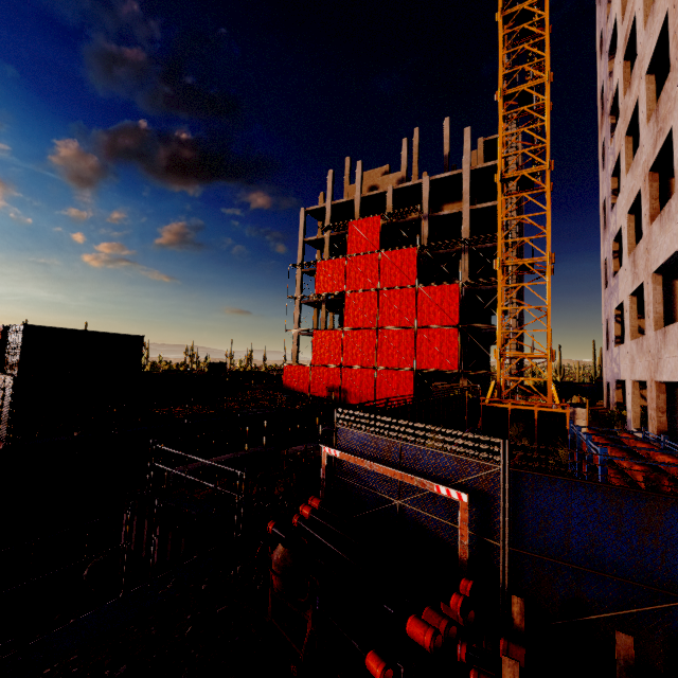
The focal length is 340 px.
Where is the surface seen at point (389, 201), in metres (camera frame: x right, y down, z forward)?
(5.51, -15.02, 37.12)

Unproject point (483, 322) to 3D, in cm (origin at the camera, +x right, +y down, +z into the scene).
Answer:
(1802, -205, 4225)

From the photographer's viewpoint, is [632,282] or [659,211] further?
[632,282]

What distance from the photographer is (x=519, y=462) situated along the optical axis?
4.96 metres

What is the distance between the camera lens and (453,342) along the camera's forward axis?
1192 inches

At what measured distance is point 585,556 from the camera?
453cm

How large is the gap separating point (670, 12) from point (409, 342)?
80.2 feet

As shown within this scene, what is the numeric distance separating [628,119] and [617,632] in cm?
2112

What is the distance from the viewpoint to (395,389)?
107 ft

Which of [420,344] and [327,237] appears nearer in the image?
[420,344]

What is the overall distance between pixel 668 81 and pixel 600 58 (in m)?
18.8

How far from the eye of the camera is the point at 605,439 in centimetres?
1109

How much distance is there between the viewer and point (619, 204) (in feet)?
59.3

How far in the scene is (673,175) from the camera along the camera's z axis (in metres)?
13.0

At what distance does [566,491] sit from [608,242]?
22738 mm

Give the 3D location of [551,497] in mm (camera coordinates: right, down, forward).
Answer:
(2996, 2234, 4781)

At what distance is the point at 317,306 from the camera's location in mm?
44688

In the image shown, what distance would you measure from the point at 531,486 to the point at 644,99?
17.3 meters

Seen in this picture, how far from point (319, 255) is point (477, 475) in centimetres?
4340

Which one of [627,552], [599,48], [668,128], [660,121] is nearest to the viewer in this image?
[627,552]

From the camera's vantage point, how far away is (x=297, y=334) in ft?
138

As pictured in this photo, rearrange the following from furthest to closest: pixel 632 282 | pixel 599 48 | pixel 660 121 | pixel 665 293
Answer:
pixel 599 48
pixel 632 282
pixel 665 293
pixel 660 121

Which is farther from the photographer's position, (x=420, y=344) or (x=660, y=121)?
(x=420, y=344)
